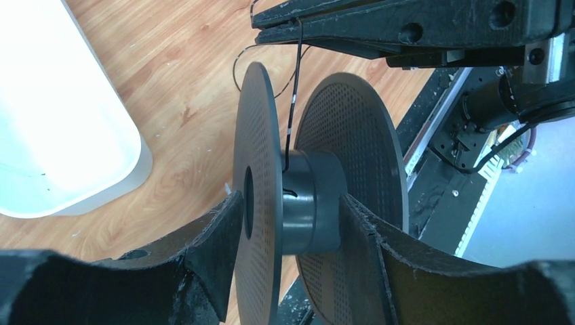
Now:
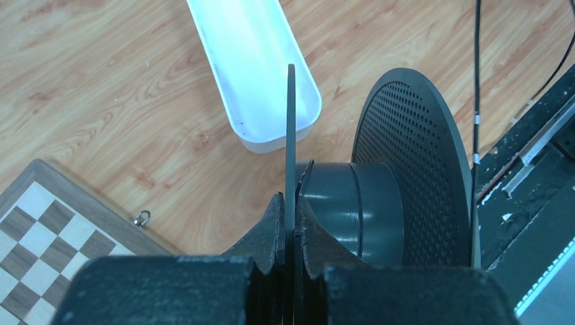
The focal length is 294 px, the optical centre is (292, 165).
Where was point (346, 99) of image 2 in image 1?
[200, 123]
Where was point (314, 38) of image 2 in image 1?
[147, 45]
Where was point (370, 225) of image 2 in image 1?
moved
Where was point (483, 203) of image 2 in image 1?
hidden
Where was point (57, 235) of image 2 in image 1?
out of view
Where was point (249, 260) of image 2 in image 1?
on the gripper
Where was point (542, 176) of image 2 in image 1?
[424, 184]
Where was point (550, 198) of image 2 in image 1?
[434, 206]
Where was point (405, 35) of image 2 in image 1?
hidden
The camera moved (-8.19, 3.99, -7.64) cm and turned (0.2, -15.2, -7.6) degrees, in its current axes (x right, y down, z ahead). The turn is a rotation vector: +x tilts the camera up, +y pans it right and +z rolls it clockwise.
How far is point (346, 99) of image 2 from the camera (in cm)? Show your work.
In image 1: (200, 123)
Lens distortion: small
Corrected for the turn = (200, 123) rotated by (-0.2, 15.2, 7.6) degrees = (287, 120)
Parallax in x = 287 - 346 = -59 px
Pixels from centre = 287 - 292 = -5 px
Depth = (focal length * move right - pixels from centre * move ahead) / parallax = (294 * (-8.19) - (-5) * (-7.64)) / (-59) = (-2407.86 - 38.2) / (-59) = -2446.06 / (-59) = 41.5 cm
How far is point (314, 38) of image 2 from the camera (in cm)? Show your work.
In image 1: (147, 45)
Lens distortion: small
Corrected for the turn = (147, 45) rotated by (-0.2, 15.2, 7.6) degrees = (250, 44)
Parallax in x = 250 - 314 = -64 px
Pixels from centre = 250 - 292 = -42 px
Depth = (focal length * move right - pixels from centre * move ahead) / parallax = (294 * (-8.19) - (-42) * (-7.64)) / (-64) = (-2407.86 - 320.88) / (-64) = -2728.74 / (-64) = 42.6 cm
